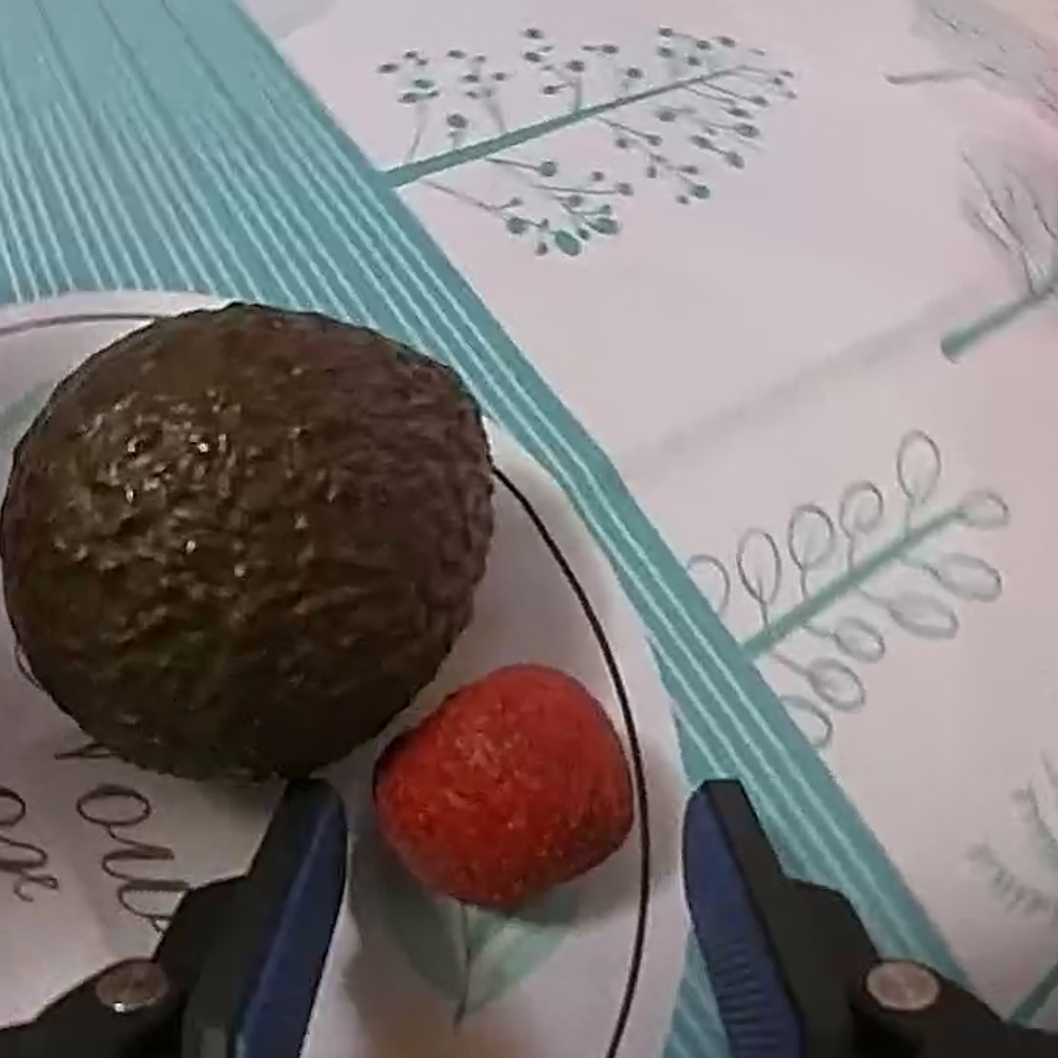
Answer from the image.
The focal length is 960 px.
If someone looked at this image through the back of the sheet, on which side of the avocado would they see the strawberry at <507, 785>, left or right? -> left
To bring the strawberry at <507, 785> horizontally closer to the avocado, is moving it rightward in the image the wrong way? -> yes
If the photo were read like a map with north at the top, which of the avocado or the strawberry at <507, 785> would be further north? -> the avocado
